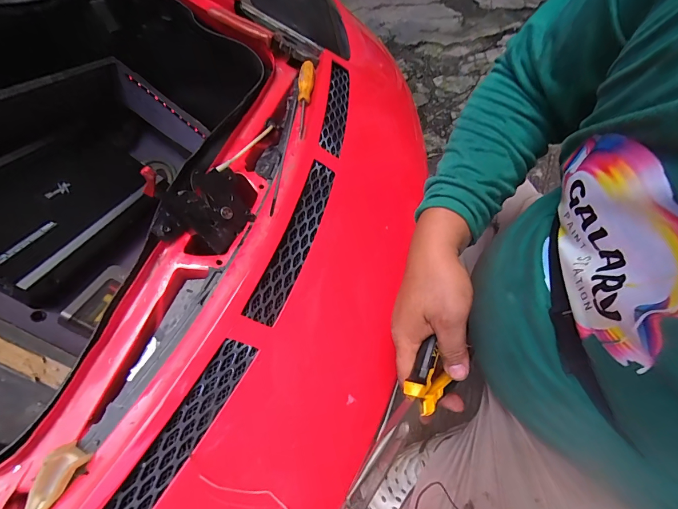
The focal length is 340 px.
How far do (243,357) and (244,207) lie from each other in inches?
7.98

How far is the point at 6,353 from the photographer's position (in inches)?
16.29

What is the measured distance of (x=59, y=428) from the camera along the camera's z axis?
347mm

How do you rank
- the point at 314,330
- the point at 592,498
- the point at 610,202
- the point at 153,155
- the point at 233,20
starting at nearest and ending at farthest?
1. the point at 610,202
2. the point at 592,498
3. the point at 233,20
4. the point at 153,155
5. the point at 314,330

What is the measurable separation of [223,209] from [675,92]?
1.384 feet

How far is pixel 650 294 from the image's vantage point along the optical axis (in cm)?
21.3

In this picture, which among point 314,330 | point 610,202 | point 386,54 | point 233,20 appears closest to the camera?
point 610,202

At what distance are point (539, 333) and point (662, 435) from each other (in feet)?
0.360

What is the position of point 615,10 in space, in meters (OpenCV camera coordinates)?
(0.209, -0.185, 0.259)

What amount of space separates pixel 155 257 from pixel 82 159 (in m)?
0.381

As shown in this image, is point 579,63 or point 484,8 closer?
point 579,63

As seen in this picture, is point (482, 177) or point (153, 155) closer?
point (482, 177)

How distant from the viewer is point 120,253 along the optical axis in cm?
69.3

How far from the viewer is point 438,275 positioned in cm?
31.7

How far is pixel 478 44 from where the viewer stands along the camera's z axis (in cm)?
147.0

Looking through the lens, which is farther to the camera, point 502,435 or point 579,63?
point 502,435

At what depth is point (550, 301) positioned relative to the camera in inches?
12.80

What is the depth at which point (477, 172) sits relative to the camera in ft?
1.176

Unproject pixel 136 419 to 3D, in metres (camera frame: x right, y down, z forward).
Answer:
(-0.205, 0.167, 0.346)

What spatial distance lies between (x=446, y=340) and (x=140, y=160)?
2.438ft

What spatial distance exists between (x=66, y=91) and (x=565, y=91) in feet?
2.475

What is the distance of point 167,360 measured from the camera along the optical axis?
0.370 meters

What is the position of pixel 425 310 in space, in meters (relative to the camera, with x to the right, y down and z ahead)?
(0.079, 0.051, 0.313)
